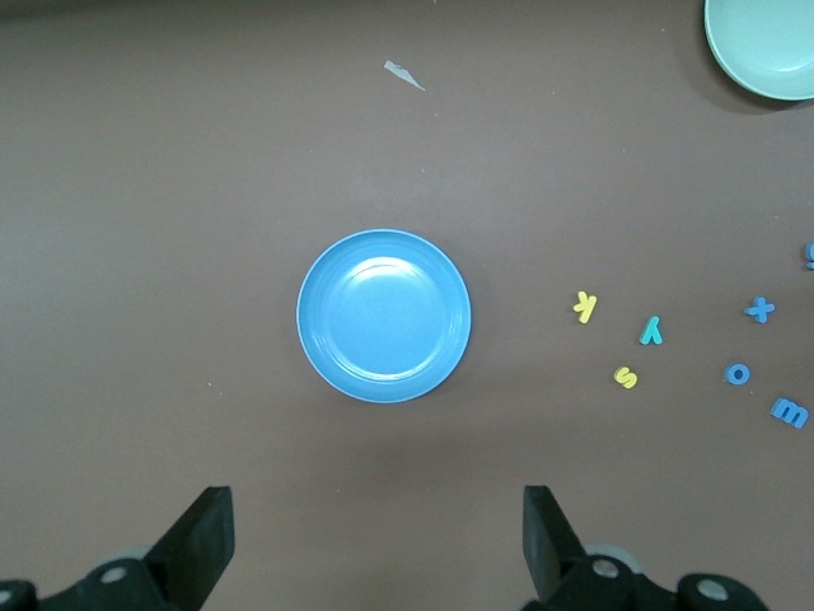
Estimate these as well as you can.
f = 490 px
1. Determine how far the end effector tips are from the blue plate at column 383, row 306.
415 mm
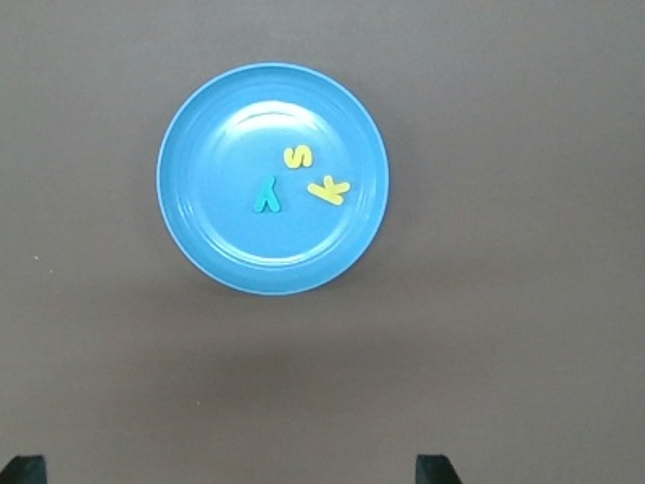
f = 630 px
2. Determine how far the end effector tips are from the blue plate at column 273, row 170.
401 mm
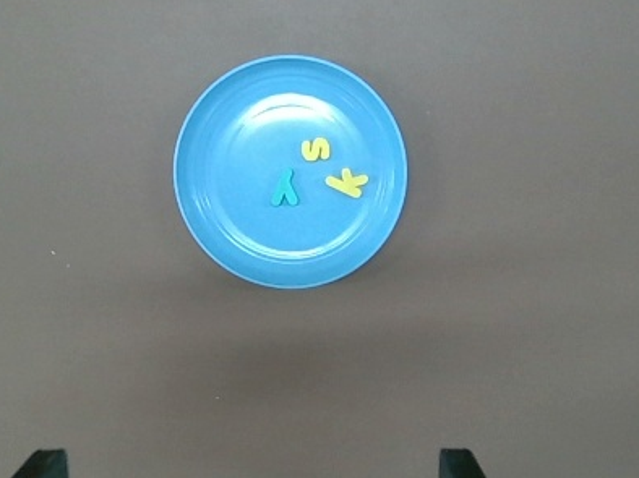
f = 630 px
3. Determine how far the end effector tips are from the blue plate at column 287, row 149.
401 mm
